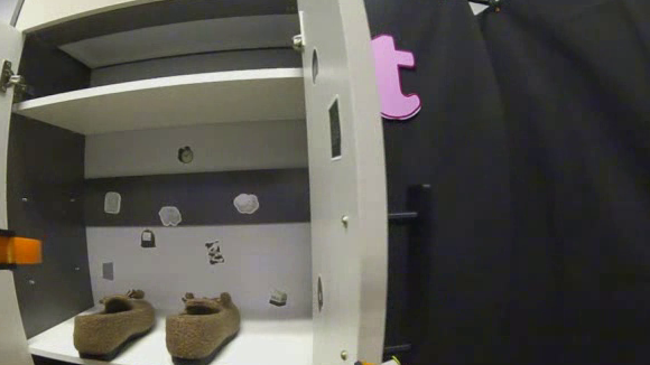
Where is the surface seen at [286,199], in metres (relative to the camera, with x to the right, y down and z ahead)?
(-0.083, 0.042, 0.766)

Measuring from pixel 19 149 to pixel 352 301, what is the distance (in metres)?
0.628

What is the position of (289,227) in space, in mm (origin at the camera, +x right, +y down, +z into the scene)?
(-75, 111, 763)

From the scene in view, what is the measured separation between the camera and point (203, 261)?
2.414 ft

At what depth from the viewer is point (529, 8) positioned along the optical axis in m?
0.965

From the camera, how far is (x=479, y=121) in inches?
41.54

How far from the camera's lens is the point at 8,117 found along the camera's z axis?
1.351ft

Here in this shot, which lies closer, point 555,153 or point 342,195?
point 342,195

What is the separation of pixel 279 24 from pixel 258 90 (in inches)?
8.03

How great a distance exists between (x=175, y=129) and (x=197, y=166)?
11.3 centimetres

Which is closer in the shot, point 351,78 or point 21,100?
point 351,78

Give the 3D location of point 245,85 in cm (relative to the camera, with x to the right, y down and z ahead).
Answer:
(-11.7, -17.1, 52.3)

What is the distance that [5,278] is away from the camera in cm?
37.8

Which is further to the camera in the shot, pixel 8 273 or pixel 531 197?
pixel 531 197

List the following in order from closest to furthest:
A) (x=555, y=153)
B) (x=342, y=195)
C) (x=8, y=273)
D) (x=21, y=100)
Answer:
(x=342, y=195), (x=8, y=273), (x=21, y=100), (x=555, y=153)

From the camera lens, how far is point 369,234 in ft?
0.626

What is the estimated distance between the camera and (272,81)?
1.682 ft

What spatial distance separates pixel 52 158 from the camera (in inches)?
22.55

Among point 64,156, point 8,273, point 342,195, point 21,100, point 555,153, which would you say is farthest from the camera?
point 555,153

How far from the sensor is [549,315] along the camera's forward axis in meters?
0.857

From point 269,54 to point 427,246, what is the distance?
710mm

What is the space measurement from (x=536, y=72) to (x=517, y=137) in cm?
26.0

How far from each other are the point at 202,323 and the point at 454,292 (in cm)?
76.7
